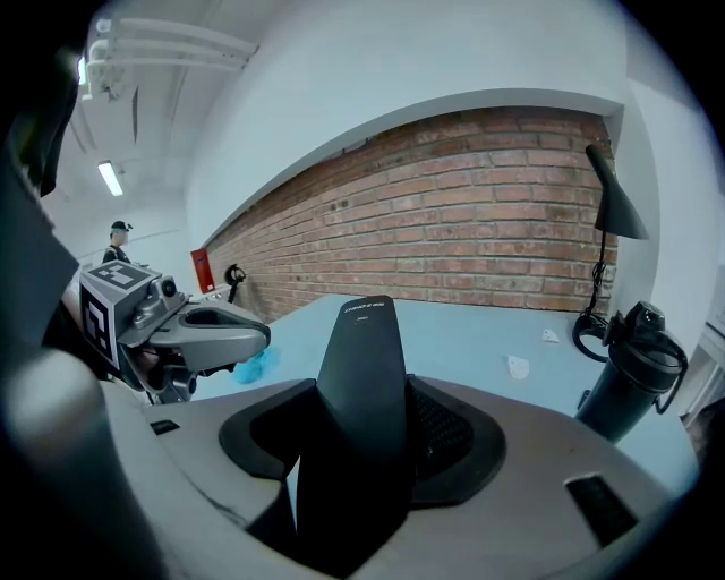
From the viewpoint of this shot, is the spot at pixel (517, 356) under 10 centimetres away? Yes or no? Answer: no
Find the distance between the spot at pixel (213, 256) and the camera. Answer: 229.0 centimetres
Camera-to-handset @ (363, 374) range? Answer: 10.0 centimetres
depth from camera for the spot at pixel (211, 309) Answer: 15.6 centimetres
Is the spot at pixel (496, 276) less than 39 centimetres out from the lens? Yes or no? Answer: no
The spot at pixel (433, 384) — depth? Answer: 9.4 centimetres
